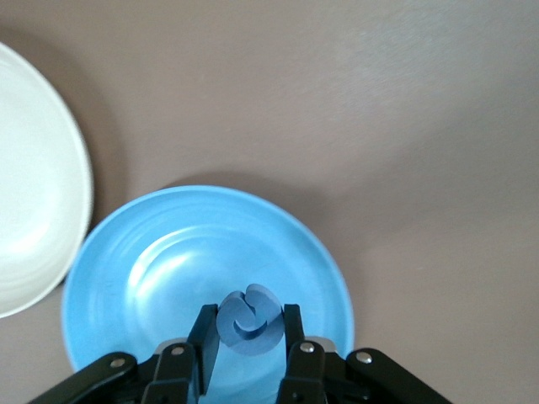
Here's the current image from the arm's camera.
<question>Planning a pinch grasp: is the round blue letter narrower than the 0.05 metres finger gap?</question>
<answer>yes</answer>
<question>Length of the straight line joining the round blue letter located at (249, 320) and the plate located at (168, 269)? Use a full sentence.</question>
<answer>Going straight from the round blue letter to the plate covers 0.118 metres.</answer>
<question>closest to cam between the round blue letter and the plate? Use a full sentence.</question>
<answer>Depth-wise, of the round blue letter and the plate, the nearer is the round blue letter.</answer>
